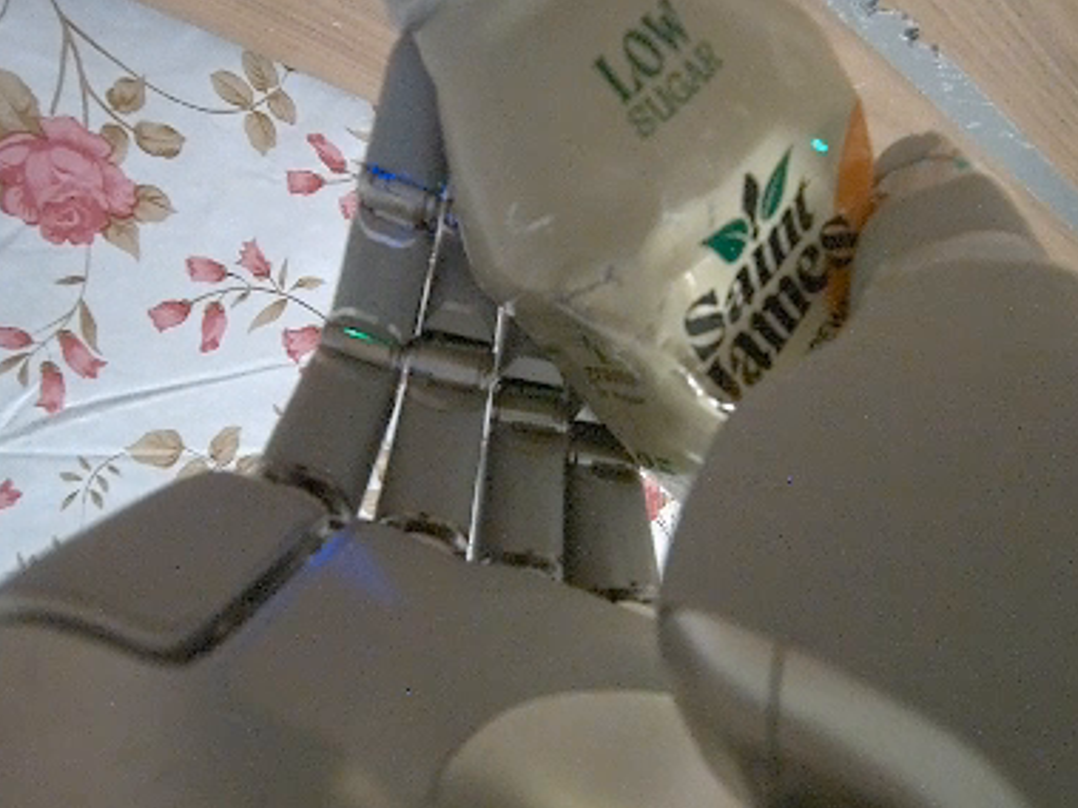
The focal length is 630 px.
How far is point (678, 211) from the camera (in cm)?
8.8
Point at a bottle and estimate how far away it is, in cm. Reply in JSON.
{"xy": [632, 140], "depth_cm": 8.8}
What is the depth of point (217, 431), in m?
0.351
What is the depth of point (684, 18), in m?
0.086
